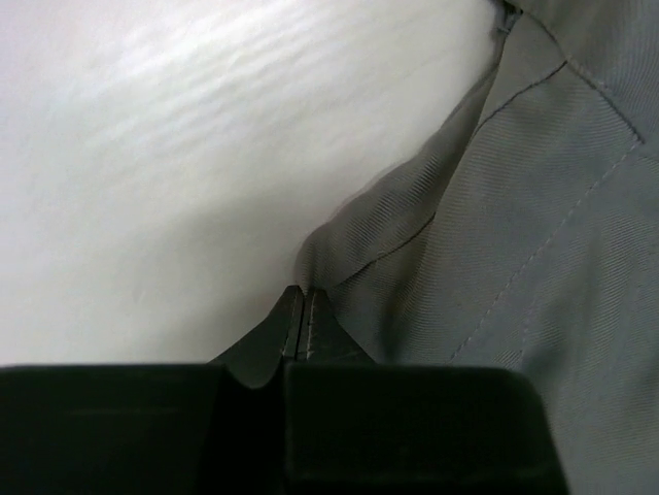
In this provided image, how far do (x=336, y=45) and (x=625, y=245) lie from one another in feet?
0.467

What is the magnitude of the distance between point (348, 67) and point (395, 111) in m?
0.022

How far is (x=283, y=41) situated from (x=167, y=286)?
9.1 centimetres

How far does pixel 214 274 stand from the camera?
144 millimetres

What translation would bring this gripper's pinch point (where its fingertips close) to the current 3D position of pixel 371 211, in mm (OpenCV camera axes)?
(24, -31, 0)

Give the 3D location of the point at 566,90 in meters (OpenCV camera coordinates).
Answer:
(0.085, -0.056, 0.139)

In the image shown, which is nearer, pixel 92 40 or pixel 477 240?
pixel 92 40

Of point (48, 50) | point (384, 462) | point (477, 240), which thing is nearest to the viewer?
point (384, 462)

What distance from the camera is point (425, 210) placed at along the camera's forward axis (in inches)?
6.03

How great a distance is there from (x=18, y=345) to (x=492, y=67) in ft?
0.639

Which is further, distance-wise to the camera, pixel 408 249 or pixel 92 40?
pixel 408 249

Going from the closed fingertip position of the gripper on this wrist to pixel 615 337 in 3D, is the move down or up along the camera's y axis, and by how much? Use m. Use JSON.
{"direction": "down", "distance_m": 0.021}

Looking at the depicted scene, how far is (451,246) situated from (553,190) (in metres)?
0.046

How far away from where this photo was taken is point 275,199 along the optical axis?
141 mm

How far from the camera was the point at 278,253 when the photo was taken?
0.478ft

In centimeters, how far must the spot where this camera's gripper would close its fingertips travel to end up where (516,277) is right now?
8.5

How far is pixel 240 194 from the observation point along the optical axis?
13.9 cm

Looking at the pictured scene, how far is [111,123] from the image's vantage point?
0.420ft

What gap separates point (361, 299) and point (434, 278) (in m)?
0.029

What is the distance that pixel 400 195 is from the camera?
15.0 centimetres

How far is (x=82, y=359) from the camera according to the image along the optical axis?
0.476ft

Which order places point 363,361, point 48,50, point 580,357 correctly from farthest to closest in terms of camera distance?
point 580,357 → point 48,50 → point 363,361

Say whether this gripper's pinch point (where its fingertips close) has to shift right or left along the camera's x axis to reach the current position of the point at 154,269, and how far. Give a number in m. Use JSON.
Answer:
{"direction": "left", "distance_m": 0.053}

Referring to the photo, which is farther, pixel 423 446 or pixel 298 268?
pixel 298 268

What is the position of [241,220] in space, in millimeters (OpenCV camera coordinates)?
(-28, -11, 141)

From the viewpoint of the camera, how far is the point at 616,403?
189mm

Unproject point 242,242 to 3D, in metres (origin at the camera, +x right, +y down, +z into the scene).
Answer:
(-0.028, -0.003, 0.143)
